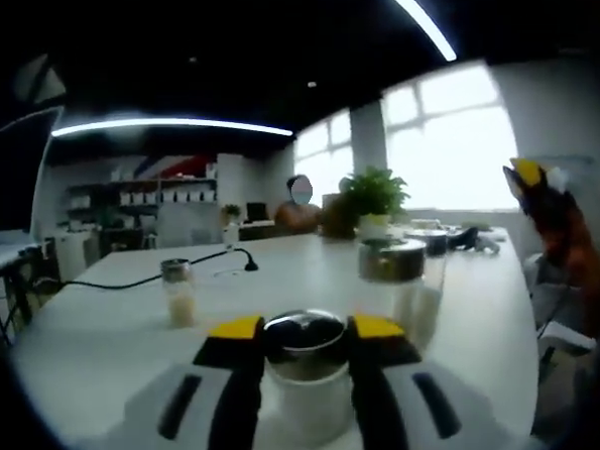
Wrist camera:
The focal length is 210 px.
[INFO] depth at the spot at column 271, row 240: 1.18 m
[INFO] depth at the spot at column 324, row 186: 4.04 m
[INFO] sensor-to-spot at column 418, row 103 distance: 2.16 m
